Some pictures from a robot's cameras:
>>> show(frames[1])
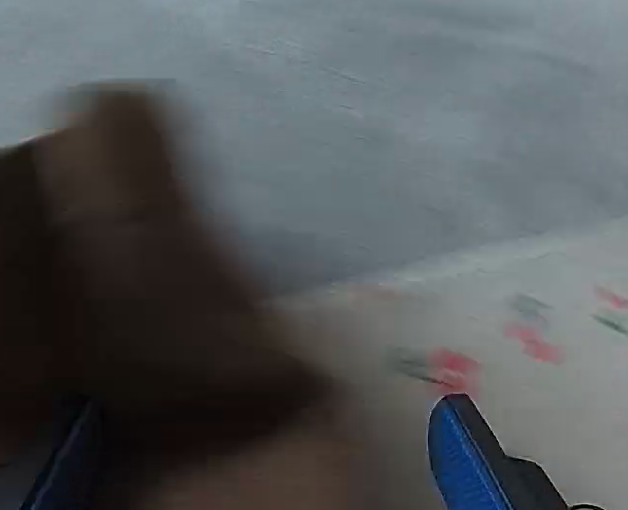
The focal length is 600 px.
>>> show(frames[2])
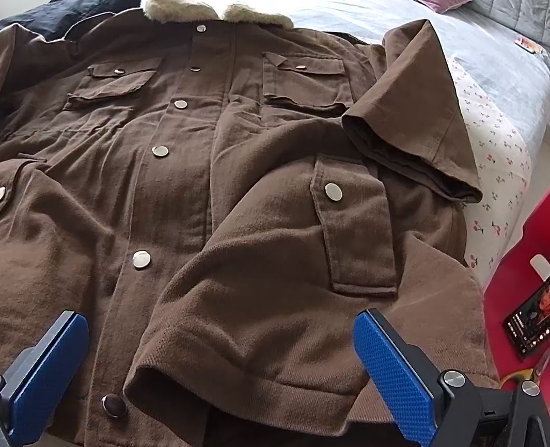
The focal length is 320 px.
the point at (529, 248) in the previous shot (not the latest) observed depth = 169 mm
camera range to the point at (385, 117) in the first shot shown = 190 mm
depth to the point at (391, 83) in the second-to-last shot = 199 mm
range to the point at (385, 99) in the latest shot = 281 mm
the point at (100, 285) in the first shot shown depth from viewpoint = 127 mm
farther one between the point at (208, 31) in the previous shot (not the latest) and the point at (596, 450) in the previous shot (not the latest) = the point at (208, 31) in the previous shot (not the latest)
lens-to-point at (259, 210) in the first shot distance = 165 mm
